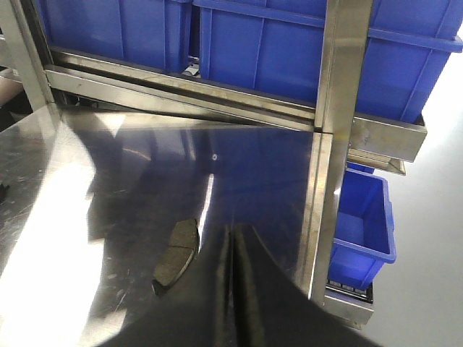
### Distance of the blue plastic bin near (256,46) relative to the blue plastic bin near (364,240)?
81.2 centimetres

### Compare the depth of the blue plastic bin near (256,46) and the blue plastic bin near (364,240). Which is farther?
the blue plastic bin near (364,240)

